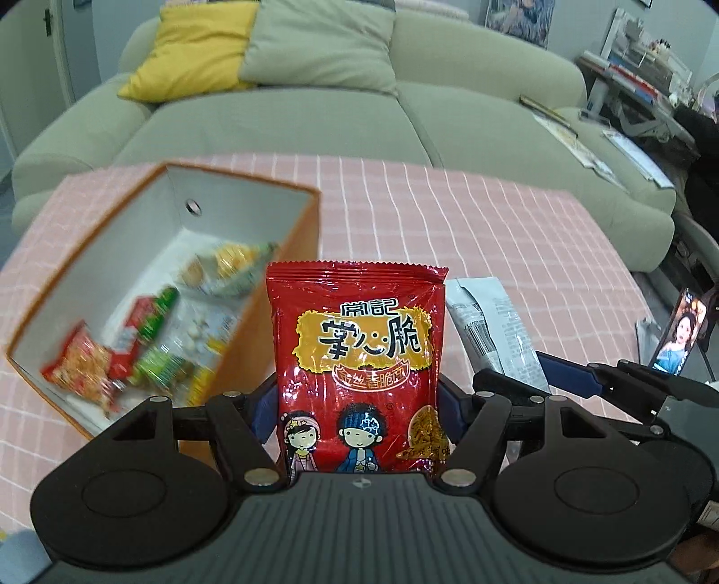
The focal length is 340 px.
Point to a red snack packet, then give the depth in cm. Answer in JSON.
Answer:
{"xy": [357, 355], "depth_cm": 13.3}

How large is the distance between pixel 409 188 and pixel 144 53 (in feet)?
3.51

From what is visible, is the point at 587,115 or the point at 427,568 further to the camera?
the point at 587,115

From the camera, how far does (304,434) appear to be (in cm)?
12.1

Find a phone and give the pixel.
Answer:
(681, 337)

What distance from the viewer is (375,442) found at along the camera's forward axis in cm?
12.2

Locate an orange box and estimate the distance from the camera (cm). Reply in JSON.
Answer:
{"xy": [292, 252], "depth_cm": 28.1}

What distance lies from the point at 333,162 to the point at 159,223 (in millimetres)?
314

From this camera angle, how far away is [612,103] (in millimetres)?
1062

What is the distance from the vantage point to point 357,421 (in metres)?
0.12

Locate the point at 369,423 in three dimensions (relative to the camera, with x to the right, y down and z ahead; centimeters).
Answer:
(0.3, 4.7, 12.4)

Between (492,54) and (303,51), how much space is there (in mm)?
767

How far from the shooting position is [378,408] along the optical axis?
12.7 cm

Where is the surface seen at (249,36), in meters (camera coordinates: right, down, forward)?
(-0.322, -0.763, 0.698)

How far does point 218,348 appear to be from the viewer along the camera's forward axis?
0.29 m

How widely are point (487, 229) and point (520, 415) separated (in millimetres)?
460

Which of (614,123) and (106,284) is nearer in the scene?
(106,284)

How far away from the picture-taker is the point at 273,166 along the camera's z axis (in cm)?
52.6

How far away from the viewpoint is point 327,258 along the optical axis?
418 mm

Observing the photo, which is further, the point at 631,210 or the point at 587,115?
the point at 587,115

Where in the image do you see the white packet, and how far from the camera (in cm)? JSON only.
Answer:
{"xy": [490, 328], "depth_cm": 19.7}
